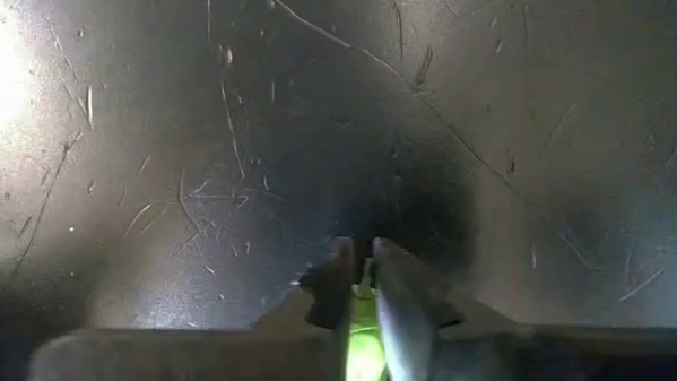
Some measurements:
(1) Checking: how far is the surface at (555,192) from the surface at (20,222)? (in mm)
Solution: Around 189 millimeters, point to point.
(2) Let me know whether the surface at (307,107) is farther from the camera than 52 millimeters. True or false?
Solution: true
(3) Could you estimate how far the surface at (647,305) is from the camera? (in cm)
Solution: I'd say 10 centimeters.
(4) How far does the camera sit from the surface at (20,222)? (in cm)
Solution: 14 centimeters, roughly.
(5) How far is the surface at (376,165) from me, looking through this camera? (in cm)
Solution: Its depth is about 11 centimeters.
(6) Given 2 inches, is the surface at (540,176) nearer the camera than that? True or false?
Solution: false
